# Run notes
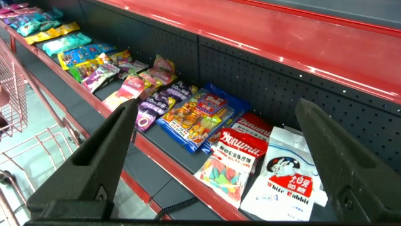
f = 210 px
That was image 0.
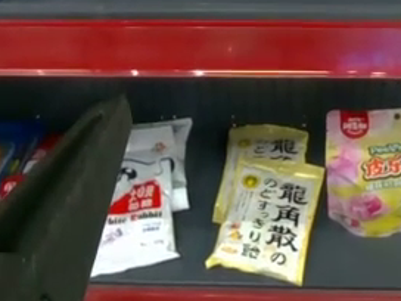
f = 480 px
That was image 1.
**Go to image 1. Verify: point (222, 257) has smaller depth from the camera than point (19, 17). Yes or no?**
no

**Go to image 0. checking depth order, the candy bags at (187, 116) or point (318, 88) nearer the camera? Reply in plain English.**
Between the candy bags at (187, 116) and point (318, 88), the lens is nearest to point (318, 88).

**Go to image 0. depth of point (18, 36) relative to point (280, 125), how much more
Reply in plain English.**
The depth of point (18, 36) minus the depth of point (280, 125) comes out to 55.6 cm.

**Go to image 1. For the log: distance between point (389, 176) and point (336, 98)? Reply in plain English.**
Measured point to point, point (389, 176) and point (336, 98) are 21.6 cm apart.

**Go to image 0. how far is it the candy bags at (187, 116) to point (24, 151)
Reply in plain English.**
Measured in 3D, the distance from the candy bags at (187, 116) to point (24, 151) is 117.3 cm.

